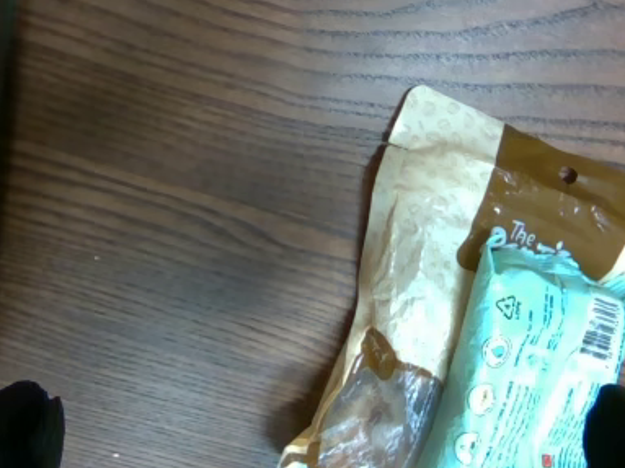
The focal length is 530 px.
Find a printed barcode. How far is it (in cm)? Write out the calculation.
Position in the image: (606, 313)
Edge pixels: (594, 356), (608, 302)
Span in the image = sqrt((608 - 594)^2 + (356 - 302)^2) = 56 px
Actual span ≈ 2.3 cm
Depth = focal length * actual span / span in the image = 530 * 2.3 / 56 = 21.8 cm
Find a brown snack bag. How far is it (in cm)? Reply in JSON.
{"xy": [475, 183], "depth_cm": 21.4}
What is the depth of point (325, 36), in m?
0.214
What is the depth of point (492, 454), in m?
0.204
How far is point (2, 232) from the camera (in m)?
0.233
